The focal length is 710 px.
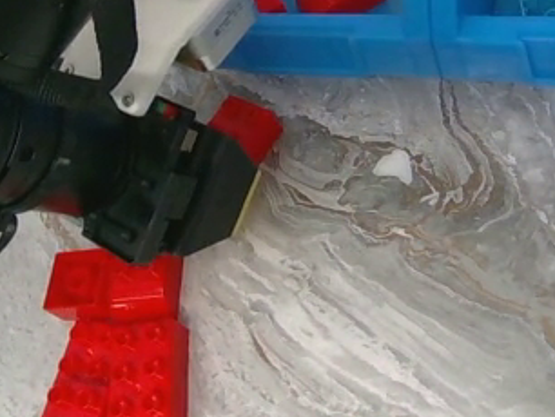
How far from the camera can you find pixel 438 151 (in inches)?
13.98

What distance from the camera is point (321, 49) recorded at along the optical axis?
0.356 metres

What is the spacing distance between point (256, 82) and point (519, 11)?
0.155 m

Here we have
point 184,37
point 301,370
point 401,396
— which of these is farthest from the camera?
point 301,370

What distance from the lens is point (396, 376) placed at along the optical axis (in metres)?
0.313

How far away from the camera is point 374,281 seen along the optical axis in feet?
1.104

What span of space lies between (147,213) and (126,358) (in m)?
0.089

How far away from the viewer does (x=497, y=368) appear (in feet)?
0.980

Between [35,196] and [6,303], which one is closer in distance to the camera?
[35,196]

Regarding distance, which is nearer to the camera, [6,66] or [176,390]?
[6,66]

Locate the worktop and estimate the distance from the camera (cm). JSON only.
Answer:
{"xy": [552, 300], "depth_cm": 30.3}

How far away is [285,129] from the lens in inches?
15.60

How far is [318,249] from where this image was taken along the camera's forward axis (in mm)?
355

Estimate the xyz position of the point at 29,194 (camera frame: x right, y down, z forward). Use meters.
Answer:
(-0.092, -0.005, 0.269)

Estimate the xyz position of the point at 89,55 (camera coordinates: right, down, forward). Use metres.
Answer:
(-0.071, -0.058, 0.269)

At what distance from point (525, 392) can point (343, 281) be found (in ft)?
0.314

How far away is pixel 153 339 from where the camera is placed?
34.1 centimetres

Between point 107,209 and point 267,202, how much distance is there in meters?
0.101
